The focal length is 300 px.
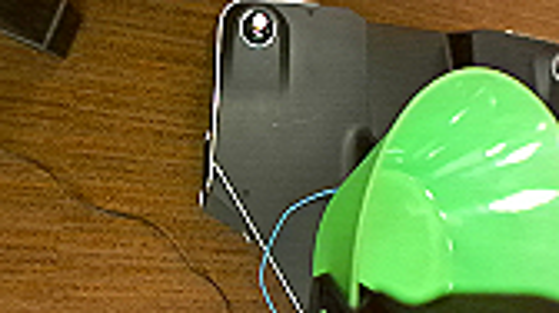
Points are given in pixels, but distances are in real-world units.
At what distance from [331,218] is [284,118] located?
0.958 ft

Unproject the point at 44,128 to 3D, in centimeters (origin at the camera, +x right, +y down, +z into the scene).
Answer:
(-48.8, -5.9, 62.8)

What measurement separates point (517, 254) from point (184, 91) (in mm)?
639

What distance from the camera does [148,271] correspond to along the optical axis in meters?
0.663

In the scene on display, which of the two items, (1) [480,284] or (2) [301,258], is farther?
(2) [301,258]

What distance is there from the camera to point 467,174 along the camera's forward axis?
0.190 m

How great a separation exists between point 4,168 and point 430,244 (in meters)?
0.761

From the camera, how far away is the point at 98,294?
2.154 feet

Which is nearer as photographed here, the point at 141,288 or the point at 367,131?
the point at 367,131

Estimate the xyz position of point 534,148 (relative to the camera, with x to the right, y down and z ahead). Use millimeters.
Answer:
(146, -5, 173)

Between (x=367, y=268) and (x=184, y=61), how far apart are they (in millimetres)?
630

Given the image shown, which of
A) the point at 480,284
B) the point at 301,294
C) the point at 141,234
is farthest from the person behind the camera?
the point at 141,234

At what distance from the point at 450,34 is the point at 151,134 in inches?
24.83

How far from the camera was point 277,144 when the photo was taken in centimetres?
42.4

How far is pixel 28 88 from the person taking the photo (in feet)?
2.060

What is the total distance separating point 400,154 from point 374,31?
42.2 cm

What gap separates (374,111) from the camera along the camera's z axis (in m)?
0.501

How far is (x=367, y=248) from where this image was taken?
174 millimetres

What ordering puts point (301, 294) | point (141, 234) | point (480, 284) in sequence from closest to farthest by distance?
point (480, 284), point (301, 294), point (141, 234)

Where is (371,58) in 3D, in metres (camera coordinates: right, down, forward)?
(0.158, -0.170, 0.520)

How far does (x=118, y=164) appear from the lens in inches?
25.54

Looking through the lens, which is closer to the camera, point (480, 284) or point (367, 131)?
point (480, 284)

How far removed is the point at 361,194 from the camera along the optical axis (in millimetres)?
135
